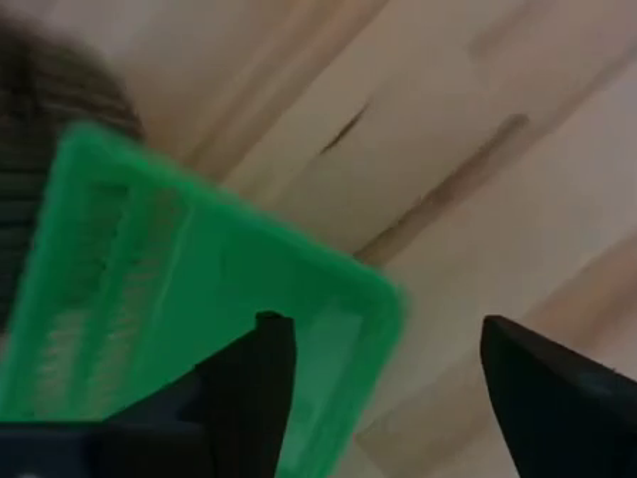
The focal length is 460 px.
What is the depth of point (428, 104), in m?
0.169
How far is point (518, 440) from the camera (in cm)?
8.9
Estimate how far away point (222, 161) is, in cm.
19.3
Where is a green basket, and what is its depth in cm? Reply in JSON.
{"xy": [161, 263], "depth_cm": 20.2}
